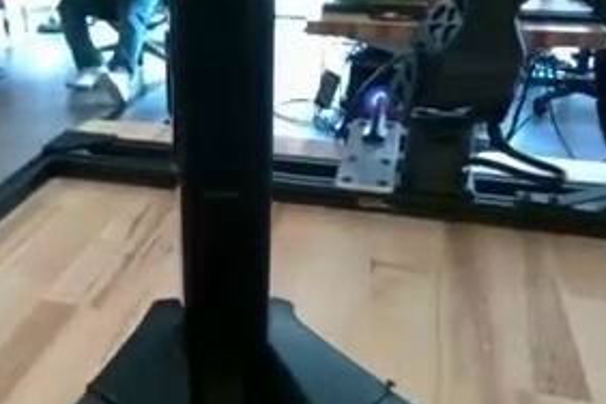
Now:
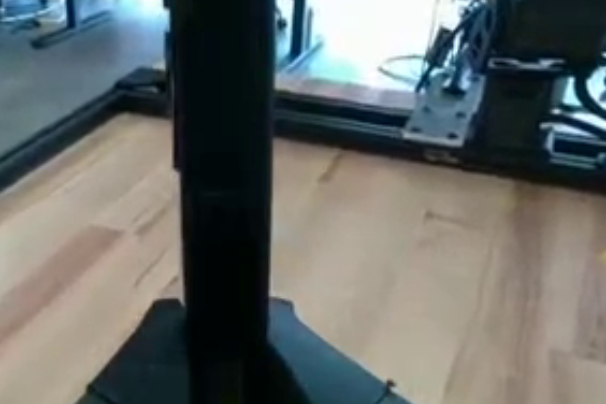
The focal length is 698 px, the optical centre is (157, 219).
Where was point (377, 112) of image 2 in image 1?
[306, 163]
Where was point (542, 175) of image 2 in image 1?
[468, 215]
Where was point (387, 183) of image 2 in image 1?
[329, 234]
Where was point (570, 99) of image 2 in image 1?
[484, 143]
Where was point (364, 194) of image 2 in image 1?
[309, 246]
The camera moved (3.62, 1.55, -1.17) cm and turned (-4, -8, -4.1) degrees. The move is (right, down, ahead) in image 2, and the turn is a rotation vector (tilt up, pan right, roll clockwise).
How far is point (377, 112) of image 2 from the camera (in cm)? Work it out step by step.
Same point in image 1: (306, 163)
Lens distortion: small
Corrected for the turn = (306, 163) rotated by (4, 8, 4.1) degrees = (419, 125)
Disparity in x = 419 - 377 = 42 px
Pixels from centre = 419 - 157 = 262 px
Depth = (focal length * move right - pixels from centre * move ahead) / disparity = (698 * 3.62 - 262 * (-1.17)) / 42 = (2526.76 - (-306.54)) / 42 = 2833.3 / 42 = 67.5 cm
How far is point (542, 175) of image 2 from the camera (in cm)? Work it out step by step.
Same point in image 1: (468, 215)
Lens distortion: small
Corrected for the turn = (468, 215) rotated by (4, 8, 4.1) degrees = (595, 192)
Disparity in x = 595 - 542 = 53 px
Pixels from centre = 595 - 157 = 438 px
Depth = (focal length * move right - pixels from centre * move ahead) / disparity = (698 * 3.62 - 438 * (-1.17)) / 53 = (2526.76 - (-512.46)) / 53 = 3039.22 / 53 = 57.3 cm
